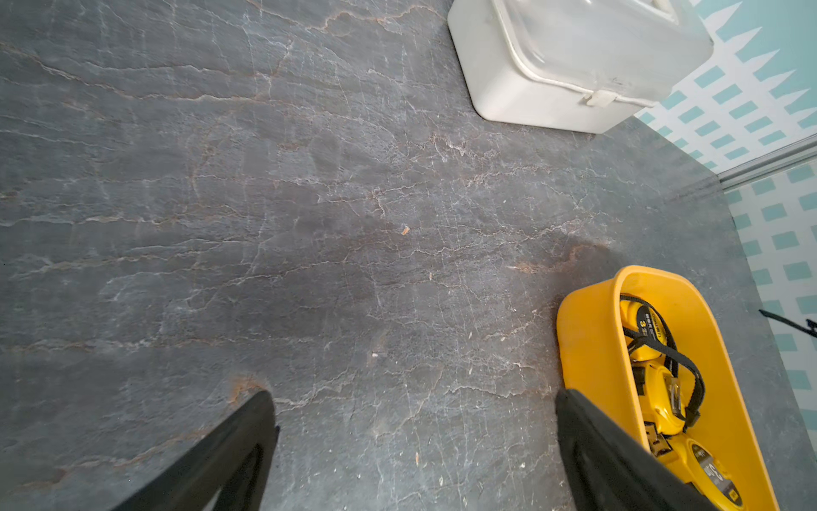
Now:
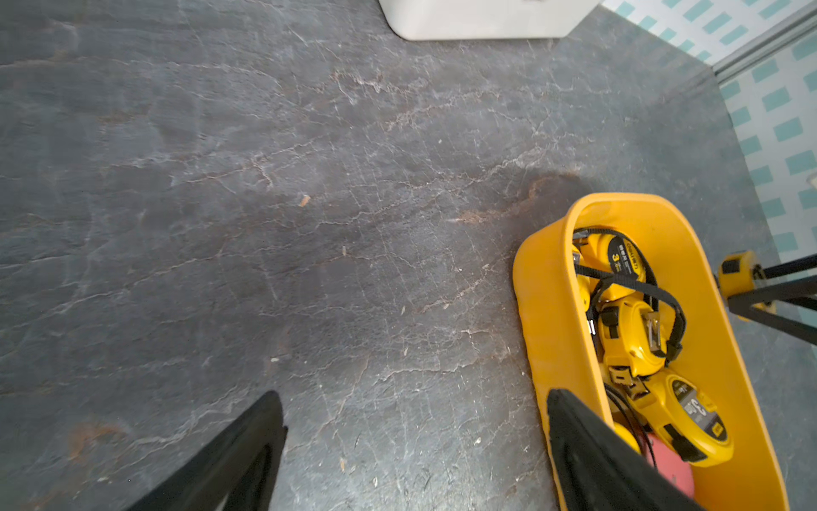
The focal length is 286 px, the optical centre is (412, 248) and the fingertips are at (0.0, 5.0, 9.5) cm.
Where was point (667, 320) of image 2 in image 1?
[686, 387]
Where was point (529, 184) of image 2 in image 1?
[570, 249]
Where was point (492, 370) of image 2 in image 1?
[536, 403]
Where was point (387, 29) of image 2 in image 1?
[471, 109]
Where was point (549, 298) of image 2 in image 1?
[595, 345]
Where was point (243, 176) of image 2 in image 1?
[365, 204]
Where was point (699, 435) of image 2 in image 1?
[717, 496]
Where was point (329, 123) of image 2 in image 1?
[427, 174]
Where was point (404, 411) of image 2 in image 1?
[466, 423]
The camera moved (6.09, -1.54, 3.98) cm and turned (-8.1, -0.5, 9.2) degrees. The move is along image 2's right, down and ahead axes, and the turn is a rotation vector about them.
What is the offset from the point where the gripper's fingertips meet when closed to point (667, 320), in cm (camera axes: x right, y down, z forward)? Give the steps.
Same point in image 1: (686, 387)
Lens distortion: small
Corrected for the turn = (686, 387) rotated by (8.1, 0.5, -9.2) degrees = (693, 298)
Disparity in x = 693 - 667 = 26 px
Pixels from centre = 693 - 412 = 281 px
Depth = (focal length * move right - pixels from centre * move ahead) / disparity = (286 * 6.09 - 281 * 3.98) / 26 = (1741.74 - 1118.38) / 26 = 623.36 / 26 = 24.0 cm
Right of the camera: about 21.5 cm
Down from the camera: about 5.7 cm
Offset = (right, down, depth) - fingertips = (21.5, 5.7, 24.0) - (0.0, 5.0, 9.5) = (21.5, 0.7, 14.5) cm
Between the fingers? no
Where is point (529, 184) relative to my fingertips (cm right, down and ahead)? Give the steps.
Same point in image 1: (570, 249)
Lens distortion: small
Corrected for the turn = (570, 249) rotated by (8.1, 0.5, -9.2) degrees = (571, 182)
Disparity in x = 571 - 529 = 42 px
Pixels from centre = 571 - 412 = 159 px
Depth = (focal length * move right - pixels from centre * move ahead) / disparity = (286 * 6.09 - 159 * 3.98) / 42 = (1741.74 - 632.82) / 42 = 1108.92 / 42 = 26.4 cm
Right of the camera: about 10.9 cm
Down from the camera: about -5.5 cm
Offset = (right, down, depth) - fingertips = (10.9, -5.5, 26.4) - (0.0, 5.0, 9.5) = (10.9, -10.5, 16.9) cm
Between the fingers? no
